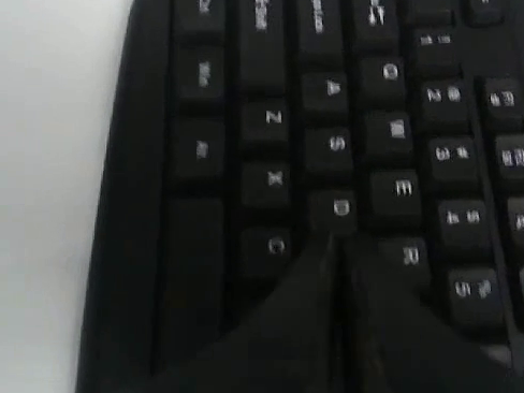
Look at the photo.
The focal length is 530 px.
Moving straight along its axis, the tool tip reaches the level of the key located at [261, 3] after 79 mm.
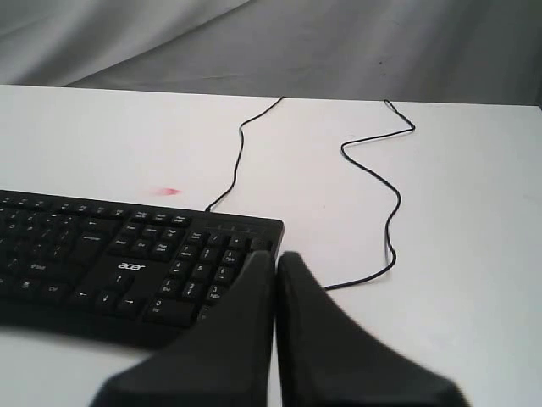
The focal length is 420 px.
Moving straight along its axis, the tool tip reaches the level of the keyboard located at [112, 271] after 183 mm.
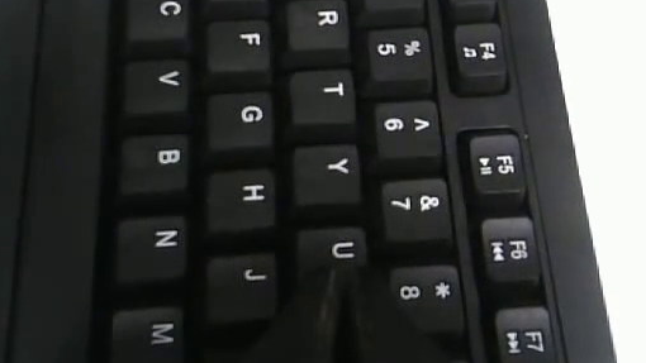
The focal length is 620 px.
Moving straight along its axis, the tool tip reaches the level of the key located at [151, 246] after 18 mm.
